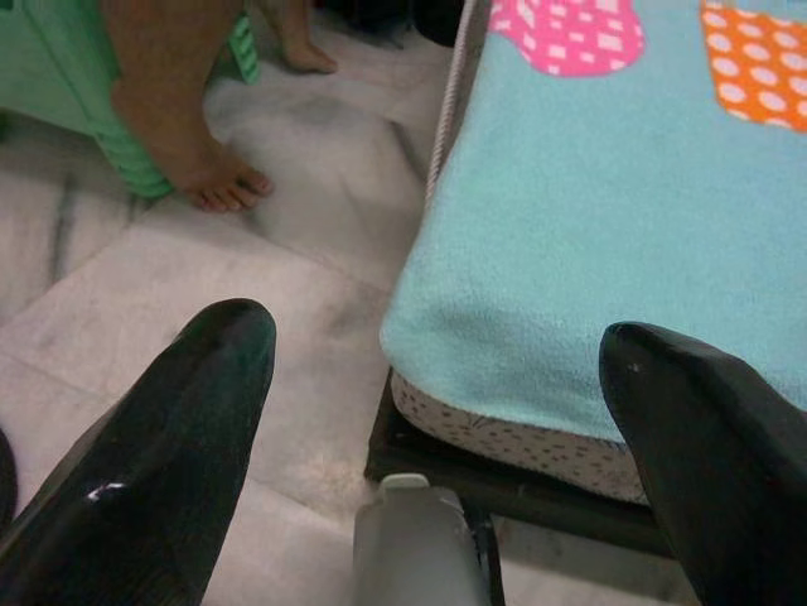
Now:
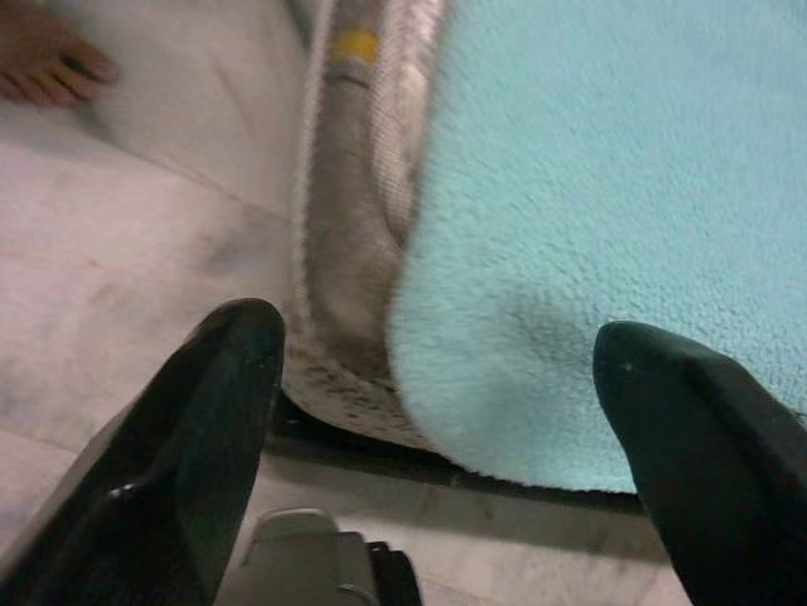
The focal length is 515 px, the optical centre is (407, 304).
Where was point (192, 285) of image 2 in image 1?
[318, 344]
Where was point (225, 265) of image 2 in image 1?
[342, 329]
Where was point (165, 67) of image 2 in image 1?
[305, 182]
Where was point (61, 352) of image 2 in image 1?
hidden
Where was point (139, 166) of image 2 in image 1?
[283, 254]
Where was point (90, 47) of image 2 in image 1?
[257, 172]
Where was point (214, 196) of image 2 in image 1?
[337, 276]
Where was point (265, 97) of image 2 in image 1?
[376, 202]
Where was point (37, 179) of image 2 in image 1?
[214, 265]
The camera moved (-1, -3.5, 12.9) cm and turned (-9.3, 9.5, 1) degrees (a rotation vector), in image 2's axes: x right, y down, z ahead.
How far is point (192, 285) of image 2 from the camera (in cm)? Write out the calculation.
In image 1: (318, 344)
Lens distortion: small
Corrected for the turn = (318, 344) rotated by (9.3, -9.5, -1) degrees = (226, 262)
Shift in x = 226 − 192 = 34 px
Pixels from centre = 226 − 407 = -181 px
Depth = (focal length × move right − pixels from centre × move ahead) ÷ shift = (515 × (-1) − (-181) × 12.9) ÷ 34 = (-515 − (-2334.9)) ÷ 34 = 1819.9 ÷ 34 = 53.5 cm
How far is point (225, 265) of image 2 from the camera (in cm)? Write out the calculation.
In image 1: (342, 329)
Lens distortion: small
Corrected for the turn = (342, 329) rotated by (9.3, -9.5, -1) degrees = (252, 246)
Shift in x = 252 − 225 = 27 px
Pixels from centre = 252 − 407 = -155 px
Depth = (focal length × move right − pixels from centre × move ahead) ÷ shift = (515 × (-1) − (-155) × 12.9) ÷ 27 = (-515 − (-1999.5)) ÷ 27 = 1484.5 ÷ 27 = 55.0 cm
